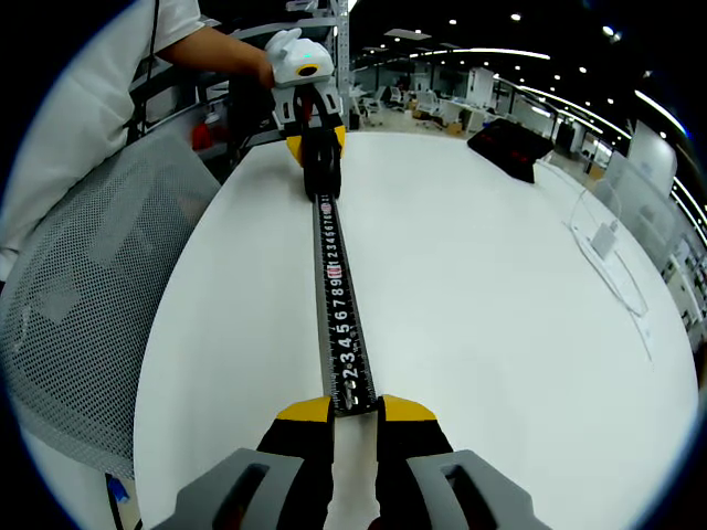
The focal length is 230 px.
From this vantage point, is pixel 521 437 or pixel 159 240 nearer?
pixel 521 437

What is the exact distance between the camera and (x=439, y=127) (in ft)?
11.65

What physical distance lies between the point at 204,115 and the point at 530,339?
1.59 metres

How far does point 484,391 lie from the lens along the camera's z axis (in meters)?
0.13

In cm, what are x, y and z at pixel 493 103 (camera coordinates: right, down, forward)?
(313.4, -409.8, 349.4)

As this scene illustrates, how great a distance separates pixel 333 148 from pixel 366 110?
15.990ft

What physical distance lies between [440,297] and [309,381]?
0.12 m

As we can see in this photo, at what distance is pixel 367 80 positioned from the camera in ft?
13.04

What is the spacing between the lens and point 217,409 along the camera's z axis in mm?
118

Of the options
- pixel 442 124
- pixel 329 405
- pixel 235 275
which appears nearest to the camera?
pixel 329 405

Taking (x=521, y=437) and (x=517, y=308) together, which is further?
(x=517, y=308)

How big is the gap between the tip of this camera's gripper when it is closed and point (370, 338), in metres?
0.04

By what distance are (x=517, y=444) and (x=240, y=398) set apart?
19.0cm

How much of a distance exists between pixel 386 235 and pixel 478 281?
0.10 m

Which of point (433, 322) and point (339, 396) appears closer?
point (339, 396)

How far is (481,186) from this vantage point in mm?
334

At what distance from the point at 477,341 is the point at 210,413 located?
0.20 m

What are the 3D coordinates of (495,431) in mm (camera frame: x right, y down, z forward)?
(91, 99, 111)

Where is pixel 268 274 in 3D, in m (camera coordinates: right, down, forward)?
(-0.077, -0.006, 0.196)

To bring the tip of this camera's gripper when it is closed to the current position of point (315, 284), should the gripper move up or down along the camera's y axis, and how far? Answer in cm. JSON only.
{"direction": "up", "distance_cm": 5.9}

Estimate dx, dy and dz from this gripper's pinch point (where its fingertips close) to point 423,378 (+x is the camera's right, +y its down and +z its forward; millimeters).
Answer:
(40, 2, 14)

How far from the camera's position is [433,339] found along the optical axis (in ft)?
0.52

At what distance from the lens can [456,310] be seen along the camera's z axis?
0.571ft

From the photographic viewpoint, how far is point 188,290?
7.16 inches

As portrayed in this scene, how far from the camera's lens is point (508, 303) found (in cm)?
17.9

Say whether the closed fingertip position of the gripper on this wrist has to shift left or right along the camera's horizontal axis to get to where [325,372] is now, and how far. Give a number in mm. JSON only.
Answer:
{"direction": "left", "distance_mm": 23}

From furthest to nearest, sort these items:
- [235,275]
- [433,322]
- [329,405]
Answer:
[235,275]
[433,322]
[329,405]
